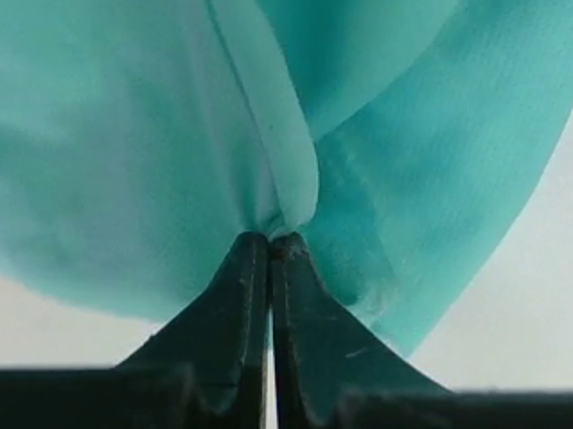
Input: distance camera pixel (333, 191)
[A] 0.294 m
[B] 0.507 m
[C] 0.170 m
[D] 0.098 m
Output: C
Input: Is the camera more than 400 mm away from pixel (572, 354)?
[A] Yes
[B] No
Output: B
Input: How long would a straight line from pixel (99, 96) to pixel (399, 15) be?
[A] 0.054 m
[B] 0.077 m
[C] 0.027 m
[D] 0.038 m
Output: B
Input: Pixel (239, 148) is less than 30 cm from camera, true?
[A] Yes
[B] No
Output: A
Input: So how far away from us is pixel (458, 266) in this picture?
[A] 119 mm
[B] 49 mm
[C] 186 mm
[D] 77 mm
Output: C
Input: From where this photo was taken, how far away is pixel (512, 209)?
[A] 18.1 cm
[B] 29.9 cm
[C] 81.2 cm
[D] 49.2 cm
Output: A
